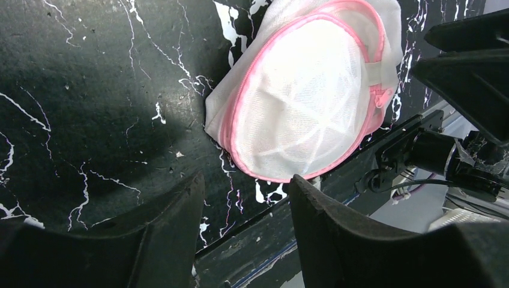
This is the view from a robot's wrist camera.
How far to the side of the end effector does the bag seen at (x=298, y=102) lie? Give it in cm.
Right 3.7 cm
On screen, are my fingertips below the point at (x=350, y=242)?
No
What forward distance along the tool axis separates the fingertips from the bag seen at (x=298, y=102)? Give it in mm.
63 mm
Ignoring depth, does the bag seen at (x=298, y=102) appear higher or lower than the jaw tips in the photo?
Higher
